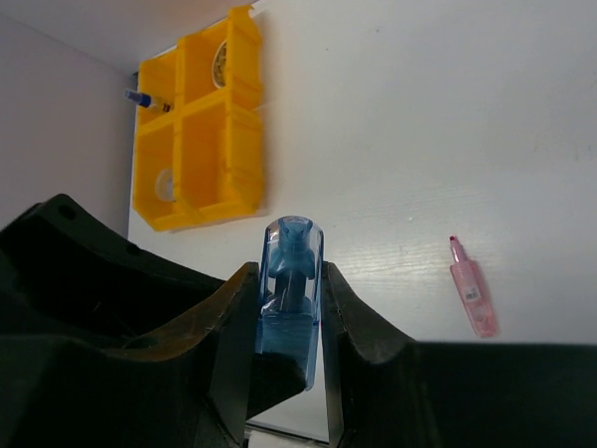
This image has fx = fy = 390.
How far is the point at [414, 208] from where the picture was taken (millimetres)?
~476 millimetres
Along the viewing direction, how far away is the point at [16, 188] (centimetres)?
~70.2 centimetres
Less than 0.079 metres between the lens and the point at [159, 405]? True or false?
true
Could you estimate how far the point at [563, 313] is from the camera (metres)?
~0.376 metres
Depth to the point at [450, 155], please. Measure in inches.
~18.0 inches
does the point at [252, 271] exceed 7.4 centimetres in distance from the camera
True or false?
true
